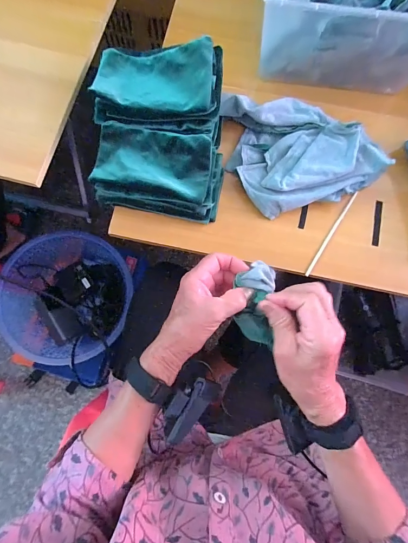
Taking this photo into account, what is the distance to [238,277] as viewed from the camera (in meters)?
0.356

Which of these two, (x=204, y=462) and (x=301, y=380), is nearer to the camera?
(x=301, y=380)

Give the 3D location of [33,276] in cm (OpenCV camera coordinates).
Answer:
(-37.8, 1.0, 66.8)

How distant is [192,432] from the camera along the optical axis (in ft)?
1.429

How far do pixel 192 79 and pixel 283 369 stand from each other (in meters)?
0.377

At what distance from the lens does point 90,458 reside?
31.5cm

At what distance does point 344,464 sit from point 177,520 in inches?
7.16

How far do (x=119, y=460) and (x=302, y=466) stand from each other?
0.893 ft

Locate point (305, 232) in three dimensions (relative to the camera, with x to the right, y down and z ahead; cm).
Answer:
(15.5, -6.0, 46.5)

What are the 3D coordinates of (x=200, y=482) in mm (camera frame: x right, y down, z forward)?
(-4, 231, 338)

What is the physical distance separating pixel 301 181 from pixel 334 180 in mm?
52

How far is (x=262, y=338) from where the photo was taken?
34.9 centimetres

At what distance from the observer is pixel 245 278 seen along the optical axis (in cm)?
35.3

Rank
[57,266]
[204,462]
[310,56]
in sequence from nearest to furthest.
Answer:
[204,462], [310,56], [57,266]

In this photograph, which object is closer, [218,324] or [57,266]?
[218,324]

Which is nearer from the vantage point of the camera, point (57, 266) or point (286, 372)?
point (286, 372)

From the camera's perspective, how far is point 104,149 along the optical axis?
42.6 cm

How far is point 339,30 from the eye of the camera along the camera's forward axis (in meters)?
0.414

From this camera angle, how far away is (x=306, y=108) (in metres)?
0.473

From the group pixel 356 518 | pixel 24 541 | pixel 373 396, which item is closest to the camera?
pixel 24 541

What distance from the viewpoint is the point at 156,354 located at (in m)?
0.332

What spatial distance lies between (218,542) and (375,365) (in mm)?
702

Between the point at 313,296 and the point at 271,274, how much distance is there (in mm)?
64
